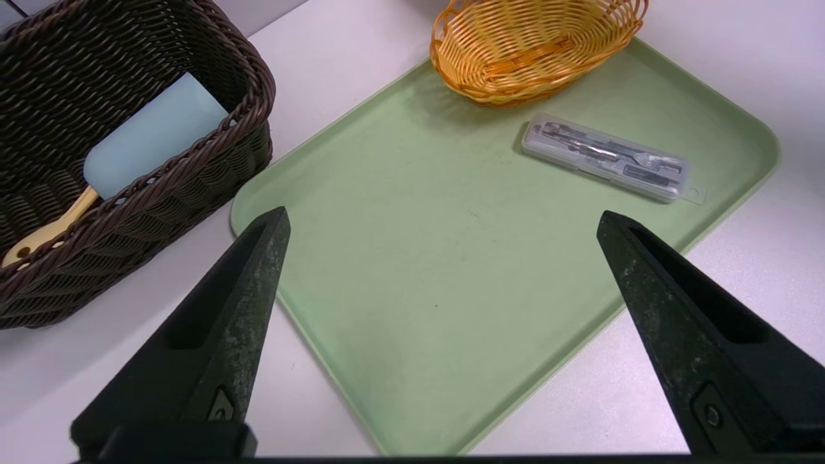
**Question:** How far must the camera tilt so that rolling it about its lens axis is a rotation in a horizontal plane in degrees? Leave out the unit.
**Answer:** 23

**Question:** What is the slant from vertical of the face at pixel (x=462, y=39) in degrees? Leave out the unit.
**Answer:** 32

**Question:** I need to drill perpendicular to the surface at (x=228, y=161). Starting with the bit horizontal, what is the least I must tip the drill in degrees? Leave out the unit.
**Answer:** 26

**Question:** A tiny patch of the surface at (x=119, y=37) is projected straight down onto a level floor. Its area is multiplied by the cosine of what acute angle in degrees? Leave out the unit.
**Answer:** 80

